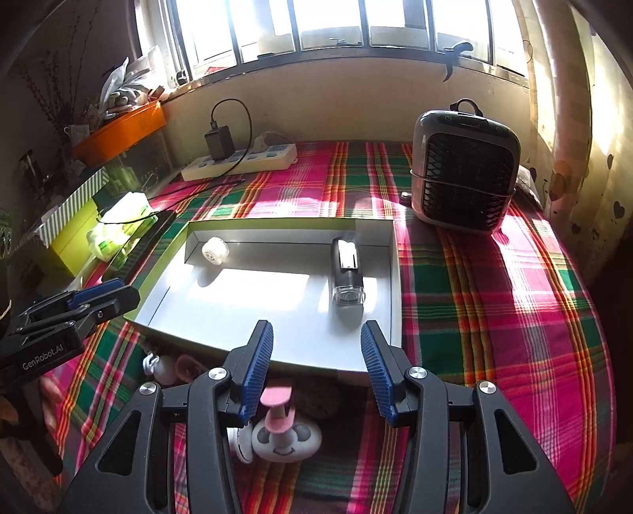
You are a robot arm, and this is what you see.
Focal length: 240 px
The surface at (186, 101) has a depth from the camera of 44.6 centimeters.
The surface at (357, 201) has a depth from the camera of 31.2 centimeters.
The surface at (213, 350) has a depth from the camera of 15.5 centimeters.
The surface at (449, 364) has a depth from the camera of 15.6 centimeters.
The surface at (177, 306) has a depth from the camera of 22.7 centimeters.
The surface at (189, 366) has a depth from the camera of 16.6 centimeters.
